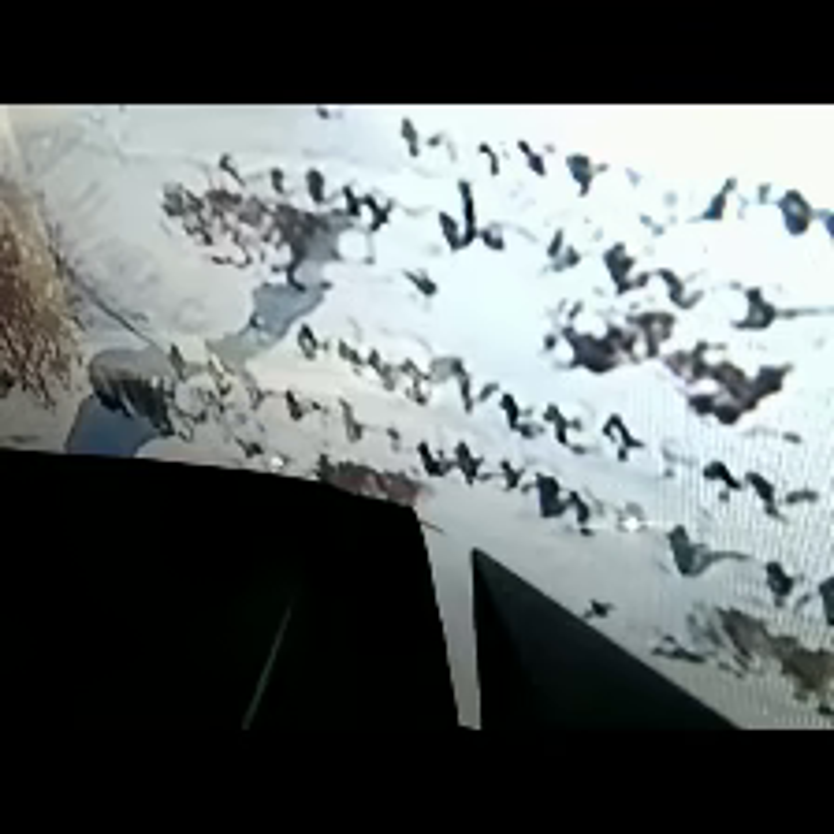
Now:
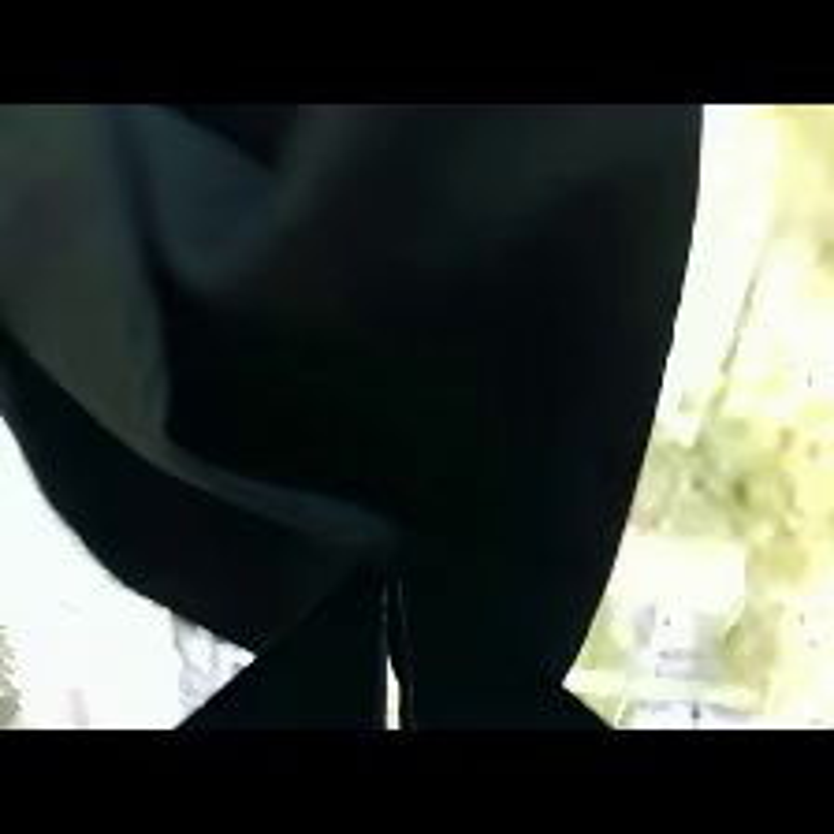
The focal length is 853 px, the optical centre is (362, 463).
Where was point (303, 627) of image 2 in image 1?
on the gripper
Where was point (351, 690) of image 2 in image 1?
on the gripper
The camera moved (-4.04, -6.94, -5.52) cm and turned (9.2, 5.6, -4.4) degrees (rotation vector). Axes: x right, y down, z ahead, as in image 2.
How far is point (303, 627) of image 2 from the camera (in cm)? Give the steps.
In image 1: it moves with the camera, so can't triangulate
Depth ≈ 15.5 cm
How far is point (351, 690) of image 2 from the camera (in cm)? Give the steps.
In image 1: it moves with the camera, so can't triangulate
Depth ≈ 13.3 cm
